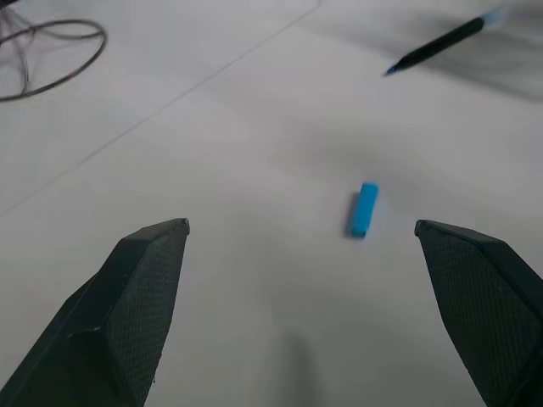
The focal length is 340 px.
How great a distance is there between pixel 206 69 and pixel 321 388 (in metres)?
0.29

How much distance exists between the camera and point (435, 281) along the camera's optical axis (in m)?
0.09

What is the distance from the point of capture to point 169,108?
29.1 centimetres

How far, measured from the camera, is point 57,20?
435 mm

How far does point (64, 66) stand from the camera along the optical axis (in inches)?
14.34

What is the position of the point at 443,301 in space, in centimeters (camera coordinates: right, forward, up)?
(4.5, 8.7, -2.6)

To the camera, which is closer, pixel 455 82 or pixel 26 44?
pixel 455 82

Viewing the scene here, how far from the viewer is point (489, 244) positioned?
2.90 inches

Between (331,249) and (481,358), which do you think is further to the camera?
(331,249)

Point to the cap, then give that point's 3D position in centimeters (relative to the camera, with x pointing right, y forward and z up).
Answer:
[364,209], at (5.2, 19.0, -0.3)

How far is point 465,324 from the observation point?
3.02 inches

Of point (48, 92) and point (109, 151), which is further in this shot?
point (48, 92)

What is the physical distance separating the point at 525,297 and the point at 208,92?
0.28 meters

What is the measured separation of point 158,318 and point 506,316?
0.236 feet

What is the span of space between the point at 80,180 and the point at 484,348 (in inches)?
10.66

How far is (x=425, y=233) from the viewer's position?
97 millimetres

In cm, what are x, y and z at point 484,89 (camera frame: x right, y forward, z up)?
(15.9, 24.9, 8.6)

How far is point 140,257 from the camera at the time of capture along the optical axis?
6.9 cm
